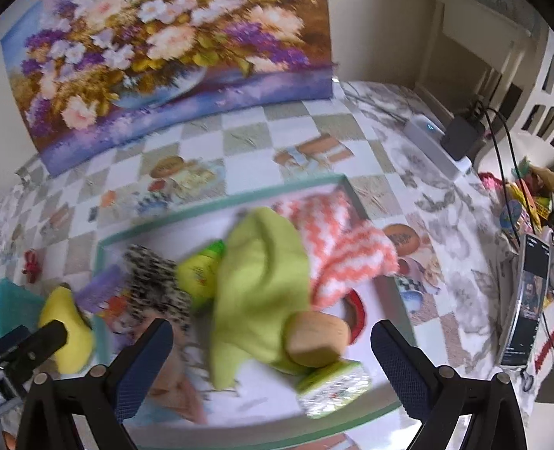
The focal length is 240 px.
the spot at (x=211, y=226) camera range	24.9 cm.
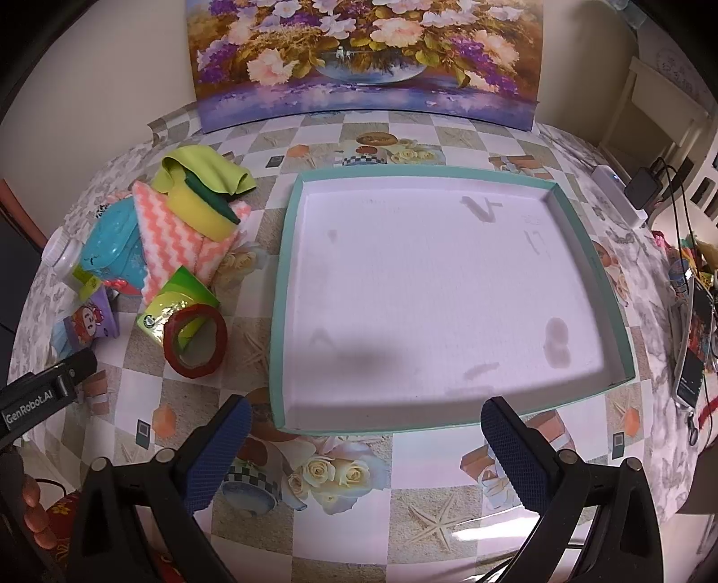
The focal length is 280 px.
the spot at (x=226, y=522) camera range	14.5 cm.
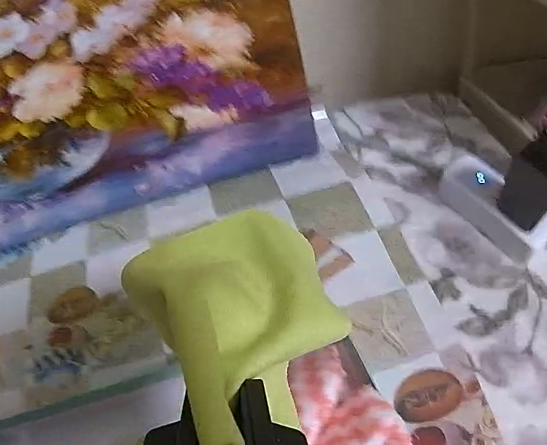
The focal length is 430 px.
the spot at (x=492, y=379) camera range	27.3 cm.
